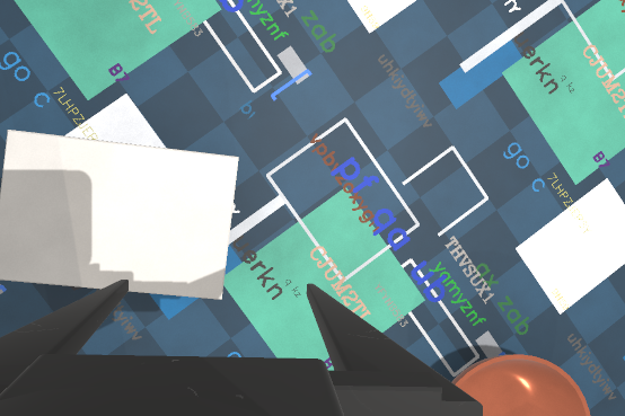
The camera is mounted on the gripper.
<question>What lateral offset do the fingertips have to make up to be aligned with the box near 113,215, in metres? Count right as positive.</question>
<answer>-0.062</answer>
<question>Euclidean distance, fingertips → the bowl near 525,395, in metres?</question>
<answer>0.289</answer>
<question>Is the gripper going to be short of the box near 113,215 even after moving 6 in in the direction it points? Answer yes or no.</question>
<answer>no</answer>
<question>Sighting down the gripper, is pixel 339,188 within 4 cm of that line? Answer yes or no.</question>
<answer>no</answer>
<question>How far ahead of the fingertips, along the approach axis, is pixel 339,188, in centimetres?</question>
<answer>14.2</answer>
